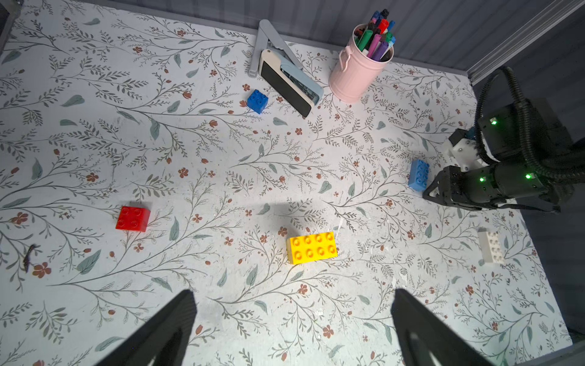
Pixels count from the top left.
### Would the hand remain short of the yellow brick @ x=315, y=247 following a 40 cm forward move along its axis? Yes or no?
no

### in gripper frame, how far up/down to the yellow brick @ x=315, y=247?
down 10.9 cm

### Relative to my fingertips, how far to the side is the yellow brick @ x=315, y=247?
right 3.3 cm

